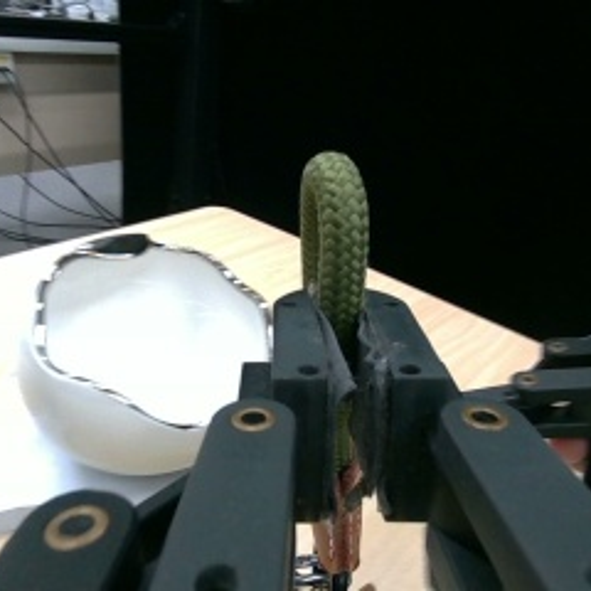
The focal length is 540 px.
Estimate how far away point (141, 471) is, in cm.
25.6
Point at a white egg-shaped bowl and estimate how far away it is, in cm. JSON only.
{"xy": [146, 333], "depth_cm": 33.5}
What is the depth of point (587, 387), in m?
0.16
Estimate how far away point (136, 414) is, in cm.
23.1
